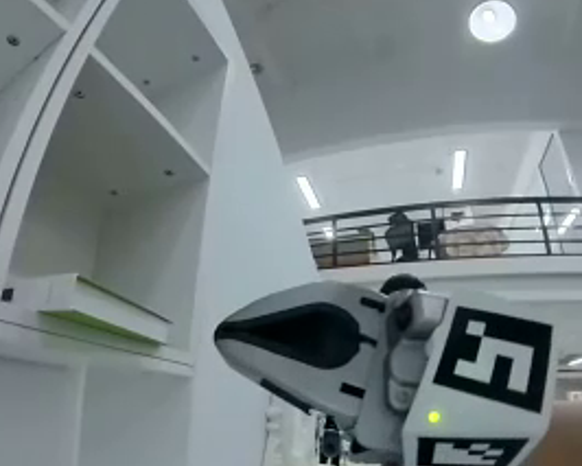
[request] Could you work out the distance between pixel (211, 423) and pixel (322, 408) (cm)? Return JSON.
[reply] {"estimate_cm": 80.2}
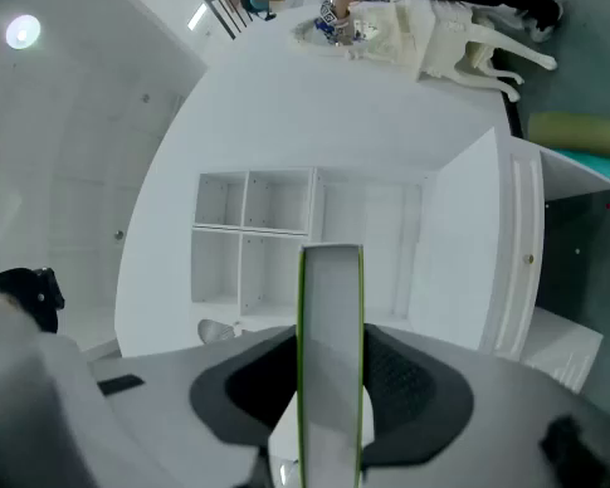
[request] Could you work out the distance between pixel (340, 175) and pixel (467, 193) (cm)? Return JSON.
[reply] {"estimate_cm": 54.6}
